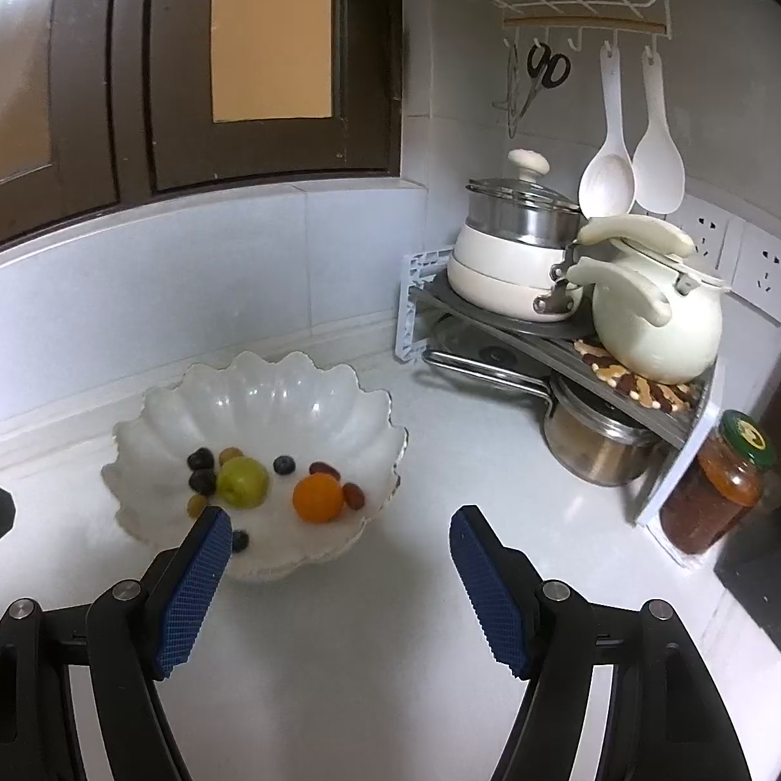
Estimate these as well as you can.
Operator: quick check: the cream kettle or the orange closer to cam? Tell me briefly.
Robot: That's the cream kettle.
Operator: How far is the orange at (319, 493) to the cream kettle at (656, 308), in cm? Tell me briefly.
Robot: It comes to 32.1 centimetres.
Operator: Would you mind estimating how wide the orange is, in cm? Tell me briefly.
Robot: 4.4 centimetres, roughly.
